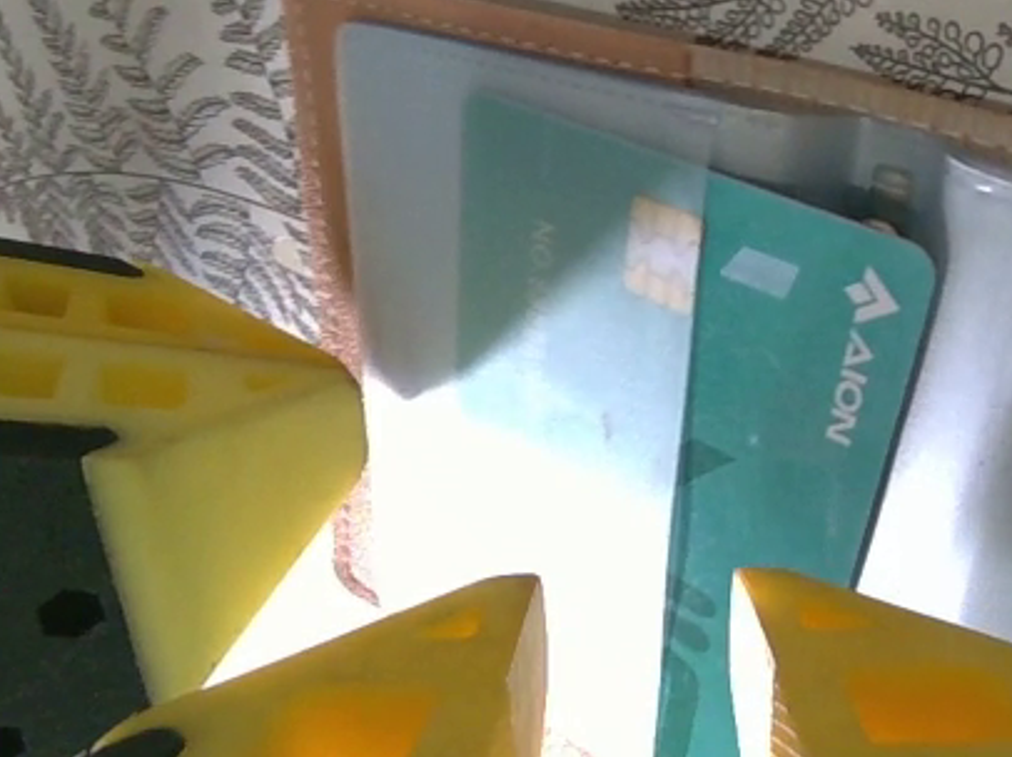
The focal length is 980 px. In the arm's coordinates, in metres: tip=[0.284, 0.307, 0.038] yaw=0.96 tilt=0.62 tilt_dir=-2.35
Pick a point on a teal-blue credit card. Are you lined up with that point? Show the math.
Teal-blue credit card: pixel (783, 399)
Spot straight below the gripper: (723, 533)
Error right in the image ≈ 0.008 m
Error up in the image ≈ 0.019 m
Image right, in the arm's axes = (cos(yaw), sin(yaw)) = (cos(0.96), sin(0.96)) = (0.574, 0.819)
Image up, in the arm's axes = (-sin(yaw), cos(yaw)) = (-0.819, 0.574)
Move = error right × image right + error up × image up = 0.008 × (0.574, 0.819) + 0.019 × (-0.819, 0.574) = (-0.011, 0.017) m
Goal = tip + move = (0.284, 0.307) + (-0.011, 0.017) = (0.273, 0.324) m
Distance to move = √((-0.011)² + 0.017²) = 0.02025 m
Lined up (within 0.02 m)? 0.02025 ≥ 0.02, so no
